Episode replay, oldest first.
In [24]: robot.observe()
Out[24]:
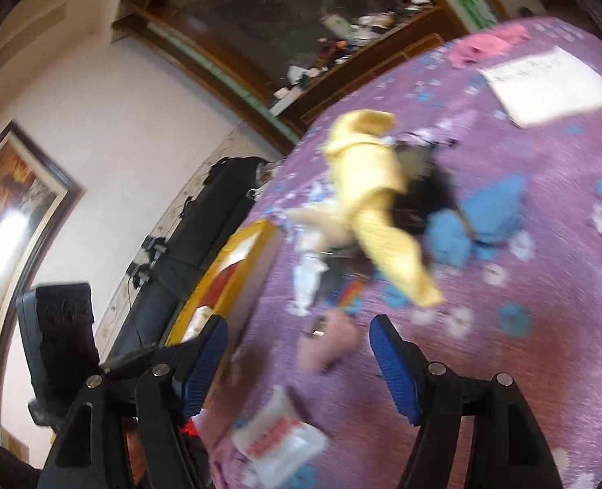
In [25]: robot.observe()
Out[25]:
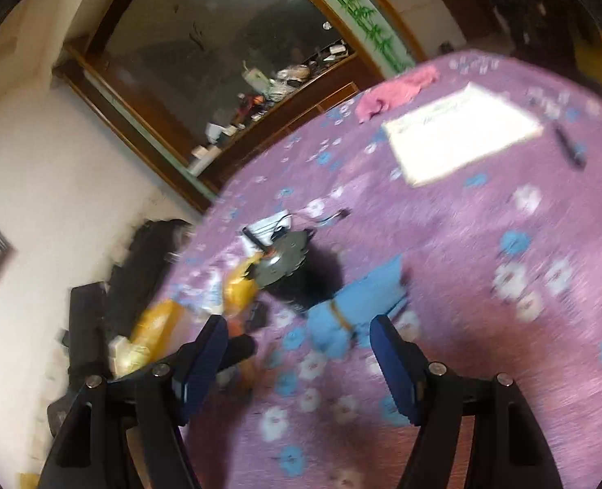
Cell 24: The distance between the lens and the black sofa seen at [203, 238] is 1.36 metres.
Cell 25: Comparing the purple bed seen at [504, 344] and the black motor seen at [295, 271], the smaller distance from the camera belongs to the purple bed.
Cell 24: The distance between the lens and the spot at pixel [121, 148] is 1.27 metres.
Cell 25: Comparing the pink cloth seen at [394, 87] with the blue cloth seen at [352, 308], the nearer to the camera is the blue cloth.
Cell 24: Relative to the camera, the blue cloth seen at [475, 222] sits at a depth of 0.13 metres.
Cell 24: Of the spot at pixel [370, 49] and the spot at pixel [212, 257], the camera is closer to the spot at pixel [370, 49].
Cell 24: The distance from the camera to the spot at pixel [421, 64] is 0.44 metres.
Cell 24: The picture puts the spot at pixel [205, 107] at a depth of 1.68 metres.
